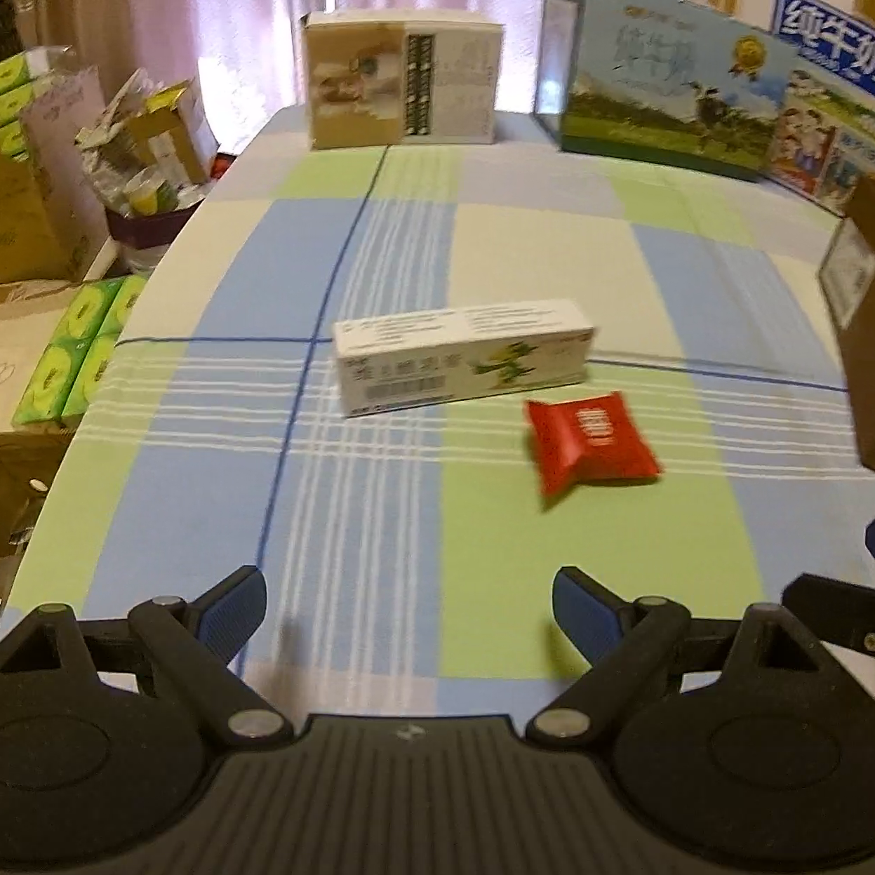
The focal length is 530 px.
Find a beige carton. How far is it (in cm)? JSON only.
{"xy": [404, 78], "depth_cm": 39.9}
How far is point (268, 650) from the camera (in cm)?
18.0
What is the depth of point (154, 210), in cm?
82.6
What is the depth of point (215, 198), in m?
0.390
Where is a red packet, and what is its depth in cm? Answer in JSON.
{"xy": [592, 444], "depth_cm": 21.6}
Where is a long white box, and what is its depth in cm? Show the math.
Pixel: (462, 356)
Opposite edges: (460, 308), (471, 398)
Size in the image = sqrt((471 - 460)**2 + (398 - 308)**2) = 91 px
Real size ~ 4.4 cm
Depth = focal length * real size / size in the image = 530 * 4.4 / 91 = 25.6 cm
